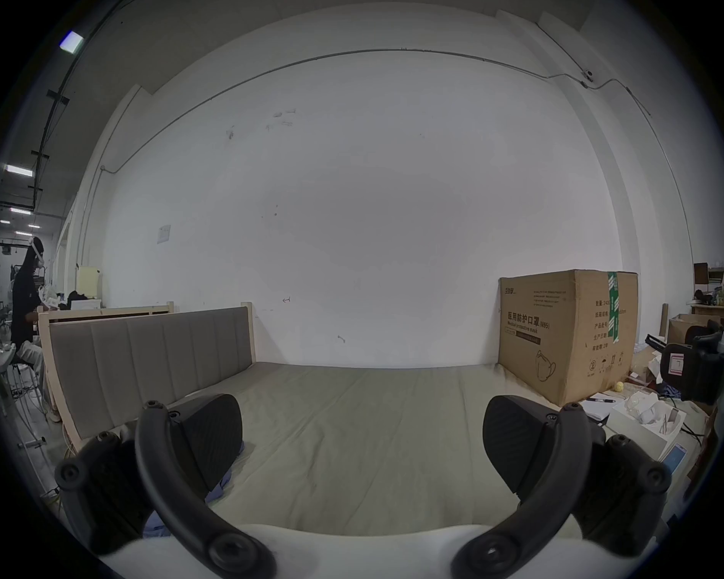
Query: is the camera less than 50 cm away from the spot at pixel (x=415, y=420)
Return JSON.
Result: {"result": false}
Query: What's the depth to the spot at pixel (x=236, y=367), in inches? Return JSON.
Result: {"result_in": 41.2}
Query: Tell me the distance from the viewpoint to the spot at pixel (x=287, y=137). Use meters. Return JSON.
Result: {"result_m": 1.287}
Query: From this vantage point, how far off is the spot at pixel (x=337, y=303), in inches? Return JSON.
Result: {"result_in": 48.1}
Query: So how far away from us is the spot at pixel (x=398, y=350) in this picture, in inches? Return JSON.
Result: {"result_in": 46.2}
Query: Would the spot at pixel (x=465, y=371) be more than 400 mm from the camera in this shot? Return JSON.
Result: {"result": true}
